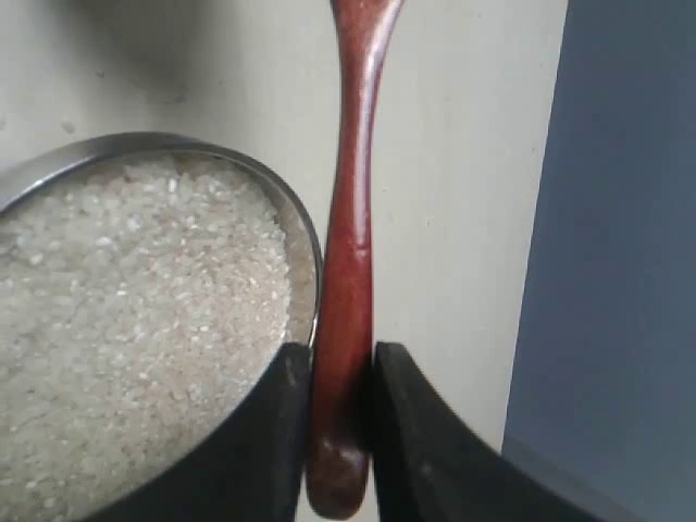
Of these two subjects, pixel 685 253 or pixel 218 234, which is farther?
pixel 685 253

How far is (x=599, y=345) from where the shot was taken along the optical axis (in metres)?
0.855

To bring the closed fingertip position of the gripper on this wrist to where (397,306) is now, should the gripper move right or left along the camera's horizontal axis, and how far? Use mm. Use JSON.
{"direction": "right", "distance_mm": 38}

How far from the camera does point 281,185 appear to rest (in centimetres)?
18.2

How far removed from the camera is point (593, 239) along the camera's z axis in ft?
2.560

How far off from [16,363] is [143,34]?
0.395 feet

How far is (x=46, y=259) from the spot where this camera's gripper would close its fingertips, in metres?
0.081

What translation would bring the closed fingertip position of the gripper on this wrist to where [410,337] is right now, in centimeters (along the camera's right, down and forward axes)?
(5.1, 4.6, 30.5)

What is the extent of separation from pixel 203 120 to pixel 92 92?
0.151 feet

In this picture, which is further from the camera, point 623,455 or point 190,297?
point 623,455

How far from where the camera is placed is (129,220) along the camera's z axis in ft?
0.504

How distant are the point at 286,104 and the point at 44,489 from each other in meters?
0.179

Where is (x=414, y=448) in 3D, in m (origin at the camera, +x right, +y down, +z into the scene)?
(0.010, 0.030, 0.076)

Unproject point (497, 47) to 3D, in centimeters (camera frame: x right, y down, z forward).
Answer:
(10.8, -13.7, 38.6)

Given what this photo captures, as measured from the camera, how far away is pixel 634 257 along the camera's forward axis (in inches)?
29.51

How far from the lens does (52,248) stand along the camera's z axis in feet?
0.444

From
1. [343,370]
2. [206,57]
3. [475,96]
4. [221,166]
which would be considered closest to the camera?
[343,370]

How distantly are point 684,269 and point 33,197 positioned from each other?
78.1 centimetres

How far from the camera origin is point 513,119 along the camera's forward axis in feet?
1.444

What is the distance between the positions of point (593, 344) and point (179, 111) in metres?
0.823

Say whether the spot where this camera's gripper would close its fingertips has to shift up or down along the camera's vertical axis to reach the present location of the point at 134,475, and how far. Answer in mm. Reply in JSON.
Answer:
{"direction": "down", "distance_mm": 47}

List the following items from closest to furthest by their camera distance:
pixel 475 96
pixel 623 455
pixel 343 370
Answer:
pixel 343 370 → pixel 475 96 → pixel 623 455

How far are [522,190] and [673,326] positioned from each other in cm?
42.3

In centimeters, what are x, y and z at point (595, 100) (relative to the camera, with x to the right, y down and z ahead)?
(31.9, -17.8, 69.3)

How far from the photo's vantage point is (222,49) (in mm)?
221

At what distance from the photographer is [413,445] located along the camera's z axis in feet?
0.252

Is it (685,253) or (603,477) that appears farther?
(603,477)
